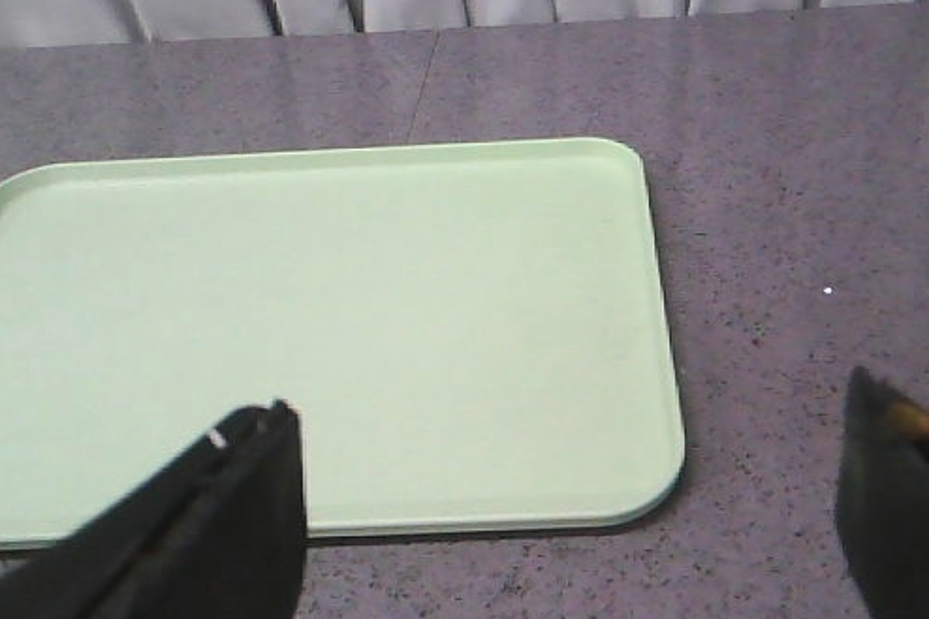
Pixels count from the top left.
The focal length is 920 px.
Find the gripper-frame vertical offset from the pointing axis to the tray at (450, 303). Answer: Down 0.127 meters.
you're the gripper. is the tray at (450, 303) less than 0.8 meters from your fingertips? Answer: Yep.
